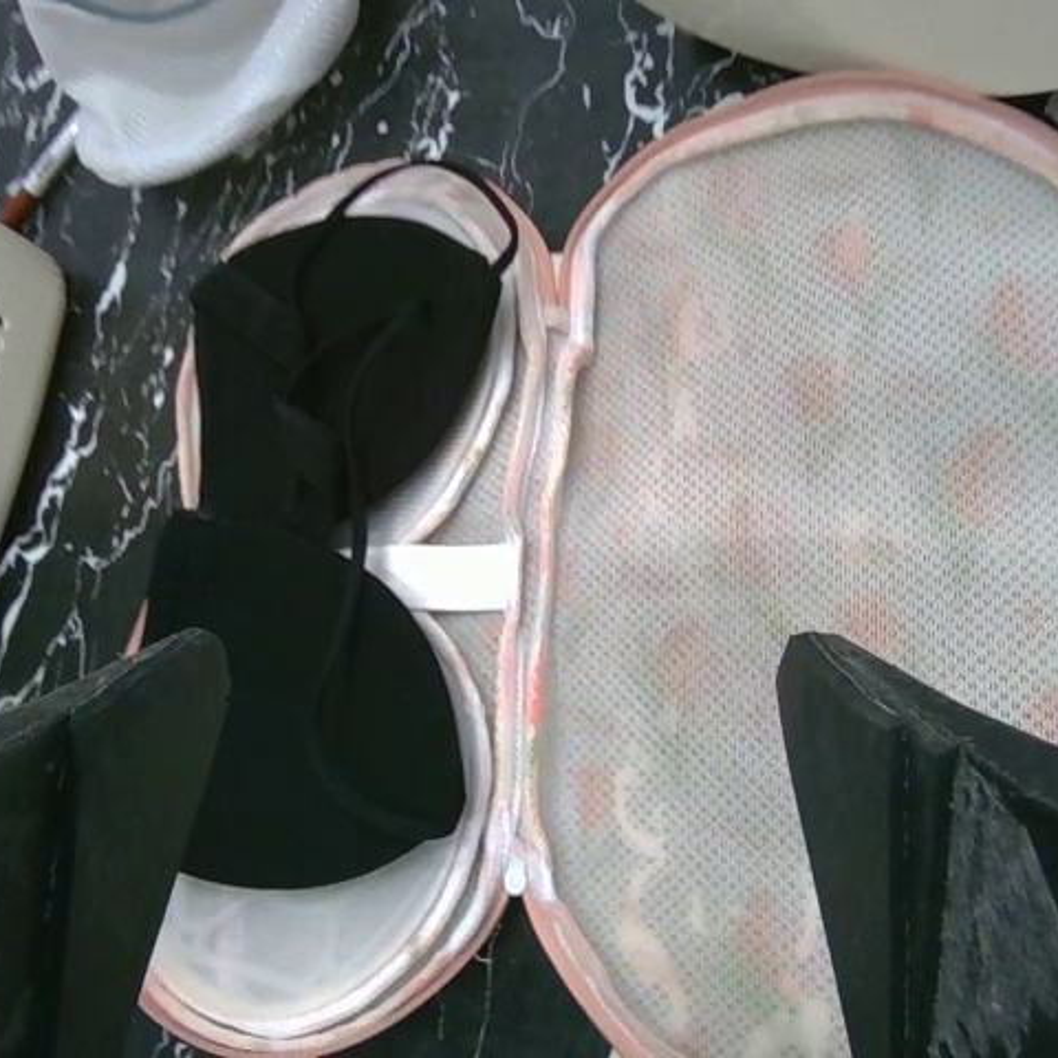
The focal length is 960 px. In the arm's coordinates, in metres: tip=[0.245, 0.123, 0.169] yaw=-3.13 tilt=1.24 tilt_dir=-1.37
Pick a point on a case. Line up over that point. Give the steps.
Case: pixel (834, 351)
Spot straight below the gripper: (765, 741)
Offset right in the image ≈ 0.032 m
Offset up in the image ≈ 0.119 m
Image right, in the arm's axes = (cos(yaw), sin(yaw)) = (cos(-3.13), sin(-3.13)) = (-1.000, -0.012)
Image up, in the arm's axes = (-sin(yaw), cos(yaw)) = (0.012, -1.000)
Move = offset right * image right + offset up * image up = 0.032 * (-1.000, -0.012) + 0.119 * (0.012, -1.000) = (-0.031, -0.119) m
Target = tip + move = (0.245, 0.123) + (-0.031, -0.119) = (0.214, 0.004) m
Length of the move = sqrt((-0.031)^2 + (-0.119)^2) = 0.123 m
Lined up before the move (within 0.02 m)? 0.123 >= 0.02, so no
